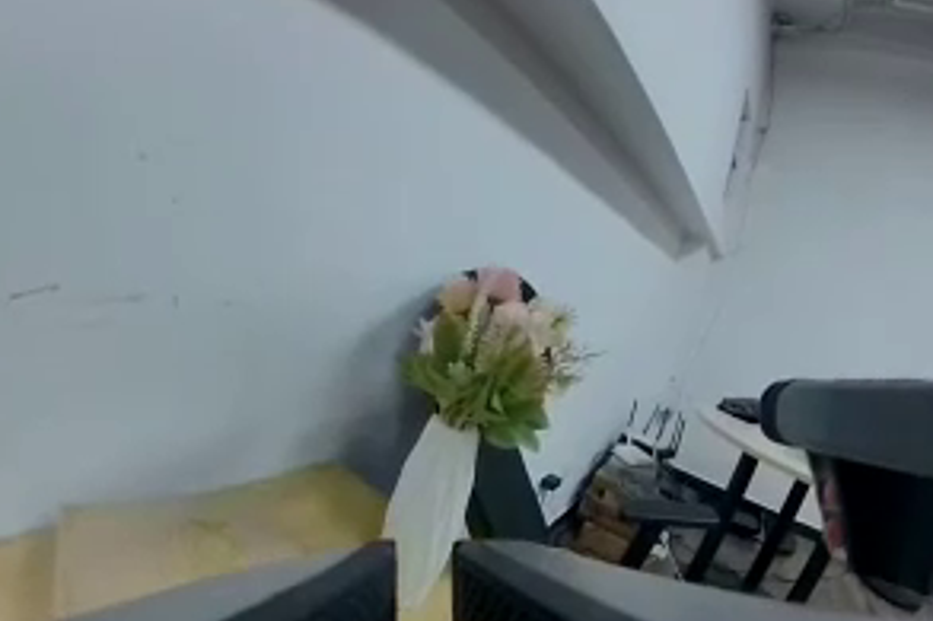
Find the true width of the vase. (Unit: cm)
Answer: 7.3 cm
Estimate the distance between the camera and the vase. (Unit: cm)
Answer: 42.7 cm
